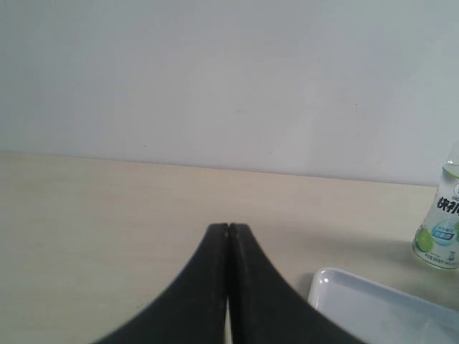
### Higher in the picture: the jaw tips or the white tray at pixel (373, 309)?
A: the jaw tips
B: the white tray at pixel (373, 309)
A

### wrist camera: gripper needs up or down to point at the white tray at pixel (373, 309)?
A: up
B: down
B

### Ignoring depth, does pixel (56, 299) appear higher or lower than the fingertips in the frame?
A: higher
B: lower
B

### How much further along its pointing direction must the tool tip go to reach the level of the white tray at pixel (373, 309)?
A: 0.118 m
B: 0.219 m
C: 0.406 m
B

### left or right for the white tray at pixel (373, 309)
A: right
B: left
A

